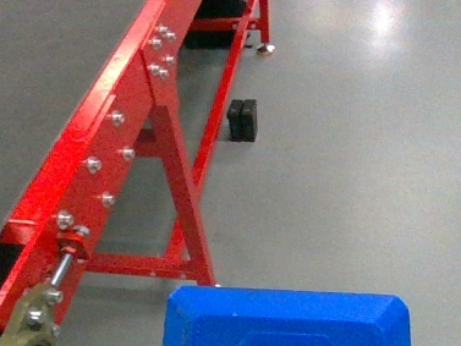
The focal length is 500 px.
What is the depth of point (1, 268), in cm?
45.6
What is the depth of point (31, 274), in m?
0.448
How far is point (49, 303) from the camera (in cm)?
45.6
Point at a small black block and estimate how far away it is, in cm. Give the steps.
Position in the image: (246, 120)
Edges: (242, 99), (242, 141)
Size in the image = 141 - 99 = 42 px
Actual size ≈ 15.1 cm
Depth = focal length * actual size / size in the image = 500 * 15.1 / 42 = 179.8 cm
